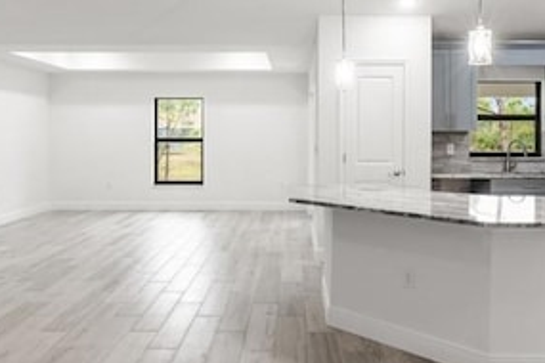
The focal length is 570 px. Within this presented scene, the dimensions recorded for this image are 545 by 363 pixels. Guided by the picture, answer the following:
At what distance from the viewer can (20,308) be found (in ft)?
14.4

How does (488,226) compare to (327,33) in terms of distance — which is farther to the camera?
(327,33)

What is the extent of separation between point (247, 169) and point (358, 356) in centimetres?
666

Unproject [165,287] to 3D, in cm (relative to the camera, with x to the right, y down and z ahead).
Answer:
(-92, 89, 498)

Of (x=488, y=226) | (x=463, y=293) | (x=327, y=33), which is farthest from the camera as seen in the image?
(x=327, y=33)

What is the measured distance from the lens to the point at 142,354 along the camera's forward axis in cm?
346

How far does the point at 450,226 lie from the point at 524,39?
13.9 ft

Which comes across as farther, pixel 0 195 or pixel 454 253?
pixel 0 195

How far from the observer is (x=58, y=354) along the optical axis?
348 centimetres

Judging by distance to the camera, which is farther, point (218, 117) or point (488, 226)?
point (218, 117)

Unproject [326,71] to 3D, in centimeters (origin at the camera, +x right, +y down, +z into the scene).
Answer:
(56, -116, 581)

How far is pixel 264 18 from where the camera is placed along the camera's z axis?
5970 mm

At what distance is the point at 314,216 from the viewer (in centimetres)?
681

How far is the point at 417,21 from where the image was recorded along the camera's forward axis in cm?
582

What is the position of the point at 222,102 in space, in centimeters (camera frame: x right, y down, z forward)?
(-86, -141, 980)

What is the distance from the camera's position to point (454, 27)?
6091mm

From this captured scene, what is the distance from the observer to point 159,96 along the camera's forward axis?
9.87 m

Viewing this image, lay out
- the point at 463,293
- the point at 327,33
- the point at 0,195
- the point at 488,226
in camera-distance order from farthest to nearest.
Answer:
the point at 0,195 → the point at 327,33 → the point at 463,293 → the point at 488,226

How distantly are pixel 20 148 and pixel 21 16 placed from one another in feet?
11.2

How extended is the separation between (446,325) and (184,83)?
745 cm

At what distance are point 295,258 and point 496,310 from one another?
314 cm

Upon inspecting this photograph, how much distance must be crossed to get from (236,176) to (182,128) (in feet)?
4.19

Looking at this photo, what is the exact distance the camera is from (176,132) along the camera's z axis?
10.00 meters
